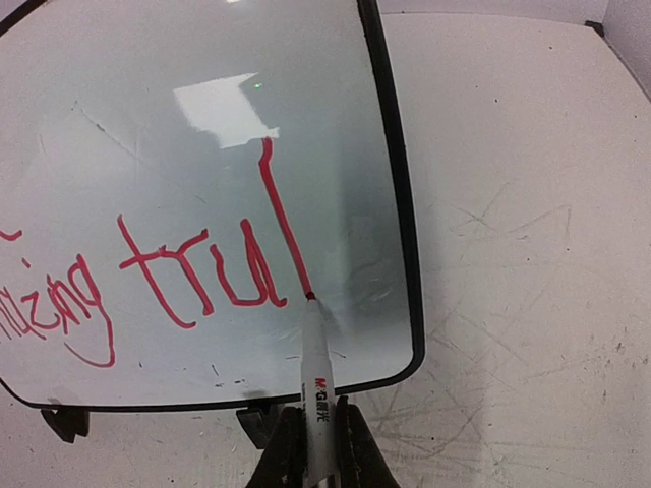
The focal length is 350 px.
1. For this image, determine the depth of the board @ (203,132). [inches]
4.2
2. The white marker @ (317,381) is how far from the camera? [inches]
3.9
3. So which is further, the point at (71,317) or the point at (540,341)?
point at (540,341)
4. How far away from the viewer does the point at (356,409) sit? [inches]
3.5
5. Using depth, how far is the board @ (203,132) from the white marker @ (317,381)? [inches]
3.4
